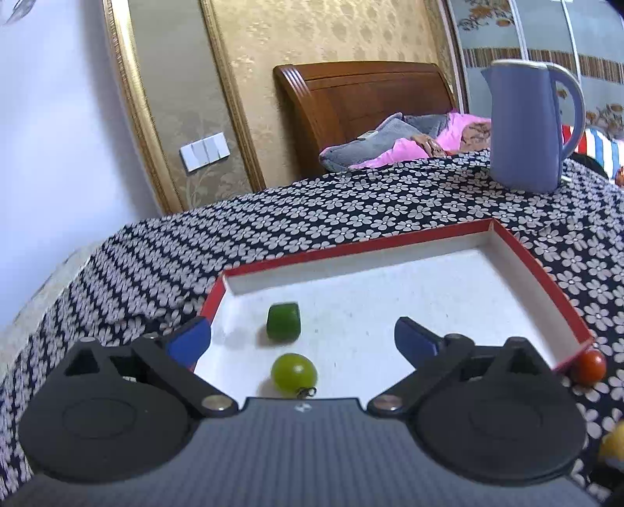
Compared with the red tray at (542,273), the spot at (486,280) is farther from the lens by 5.2 cm.
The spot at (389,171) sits 56.0 cm from the camera.
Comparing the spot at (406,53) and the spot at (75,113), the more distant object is the spot at (406,53).
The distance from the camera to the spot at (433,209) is 39.9 cm.
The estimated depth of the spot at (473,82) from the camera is 255.1 cm.
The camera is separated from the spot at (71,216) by 71.3 cm.
